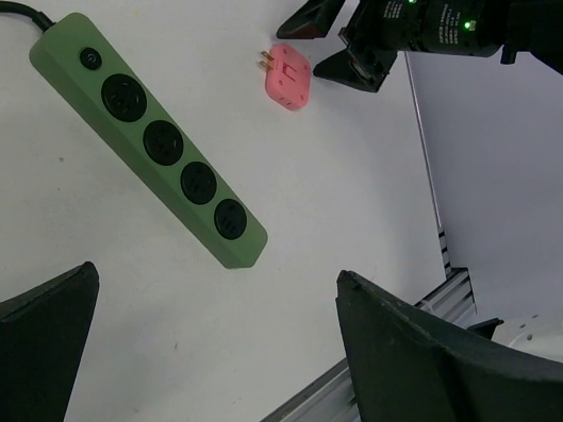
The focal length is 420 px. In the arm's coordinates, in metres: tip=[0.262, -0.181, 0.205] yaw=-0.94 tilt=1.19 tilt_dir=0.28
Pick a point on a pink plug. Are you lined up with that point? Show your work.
Pink plug: pixel (287, 82)
Spot straight below the gripper: (45, 287)
Error right in the picture: about 0.227 m
Error up in the picture: about 0.233 m
Picture right, in the arm's axes = (cos(yaw), sin(yaw)) = (cos(-0.94), sin(-0.94)) = (0.590, -0.808)
Picture up, in the arm's axes = (-sin(yaw), cos(yaw)) = (0.808, 0.590)
Move = error right * picture right + error up * picture up = 0.227 * (0.590, -0.808) + 0.233 * (0.808, 0.590) = (0.322, -0.046) m
New position = tip + move = (0.262, -0.181) + (0.322, -0.046) = (0.584, -0.227) m
Distance to move = sqrt(0.322^2 + (-0.046)^2) = 0.325 m
Lined up (within 0.02 m)? 0.325 >= 0.02, so no
